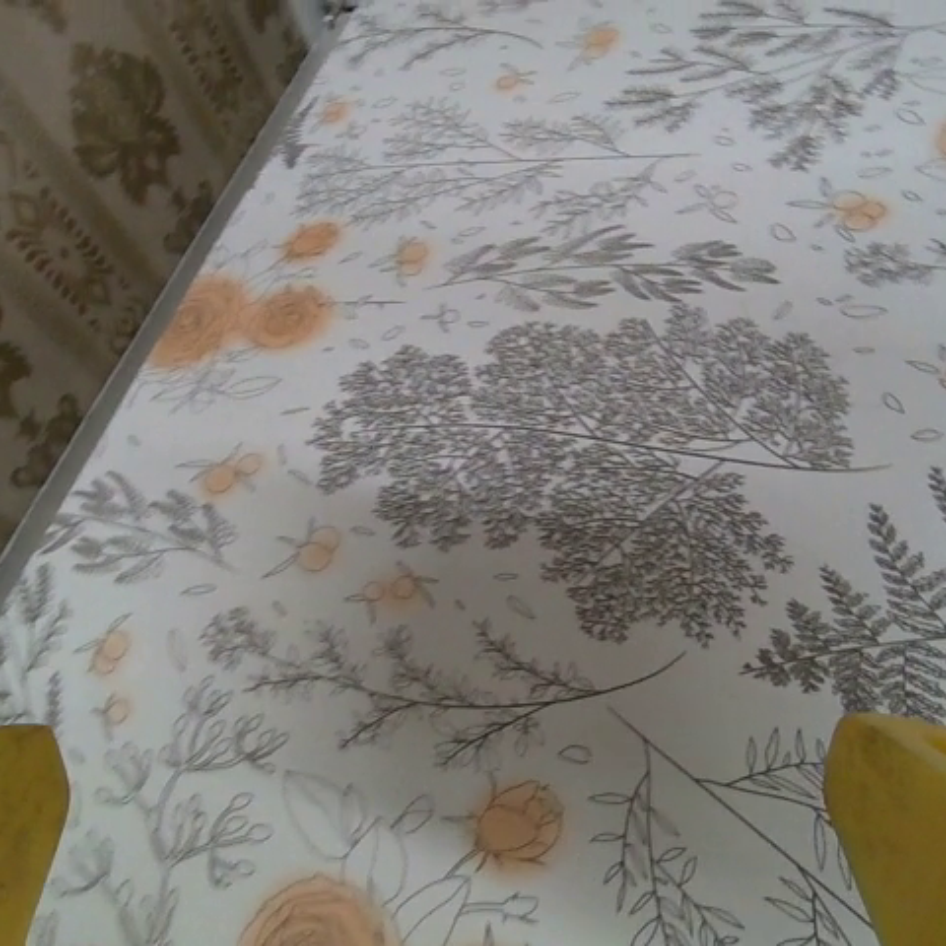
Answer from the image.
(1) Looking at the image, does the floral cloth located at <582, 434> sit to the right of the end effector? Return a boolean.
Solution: True
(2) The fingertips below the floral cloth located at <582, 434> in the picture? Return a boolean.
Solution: True.
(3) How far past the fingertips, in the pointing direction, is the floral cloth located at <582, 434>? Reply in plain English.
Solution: The forward distance from the fingertips along the tool axis to the floral cloth located at <582, 434> is 0.136 metres.
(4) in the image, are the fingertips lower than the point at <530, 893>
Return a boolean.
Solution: False.
